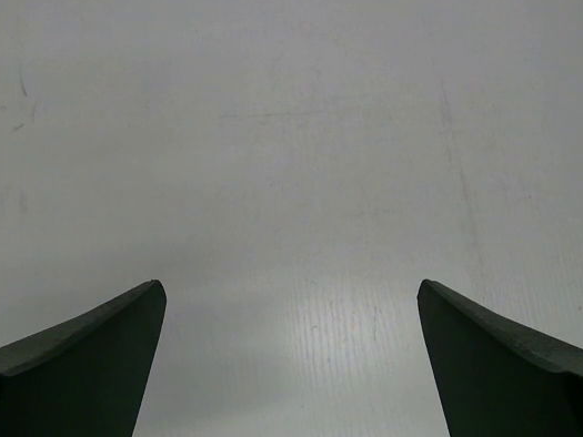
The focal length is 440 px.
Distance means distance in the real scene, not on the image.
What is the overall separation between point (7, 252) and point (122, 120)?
0.119 meters

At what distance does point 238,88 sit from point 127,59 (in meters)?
0.085

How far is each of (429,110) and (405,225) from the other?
0.103 metres

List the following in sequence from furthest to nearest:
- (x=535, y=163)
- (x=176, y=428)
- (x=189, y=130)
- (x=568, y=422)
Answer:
(x=535, y=163) > (x=189, y=130) > (x=176, y=428) > (x=568, y=422)

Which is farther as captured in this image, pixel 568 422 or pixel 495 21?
pixel 495 21

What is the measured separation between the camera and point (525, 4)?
0.411m

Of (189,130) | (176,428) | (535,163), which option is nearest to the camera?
(176,428)

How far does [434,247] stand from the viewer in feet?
1.114

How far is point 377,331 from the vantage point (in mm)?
316

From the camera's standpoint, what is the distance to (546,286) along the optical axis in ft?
1.144

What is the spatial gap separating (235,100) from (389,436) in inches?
10.73

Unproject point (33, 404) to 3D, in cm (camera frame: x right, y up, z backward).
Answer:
(-4.6, -3.3, -7.5)

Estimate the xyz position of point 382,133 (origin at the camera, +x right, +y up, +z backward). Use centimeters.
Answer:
(7.3, 6.8, -35.5)

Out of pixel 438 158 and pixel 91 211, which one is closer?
pixel 91 211

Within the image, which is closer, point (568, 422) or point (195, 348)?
point (568, 422)

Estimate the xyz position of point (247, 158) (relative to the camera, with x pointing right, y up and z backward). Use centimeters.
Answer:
(-3.3, 4.5, -33.0)

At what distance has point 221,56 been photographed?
0.345 metres

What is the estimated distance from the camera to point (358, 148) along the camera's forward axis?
13.68 inches

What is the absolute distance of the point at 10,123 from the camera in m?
0.306

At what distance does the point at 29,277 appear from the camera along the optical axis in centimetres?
28.4

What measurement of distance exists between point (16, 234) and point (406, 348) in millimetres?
284

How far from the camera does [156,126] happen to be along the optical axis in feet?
1.059

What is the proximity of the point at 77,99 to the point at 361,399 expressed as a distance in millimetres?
297
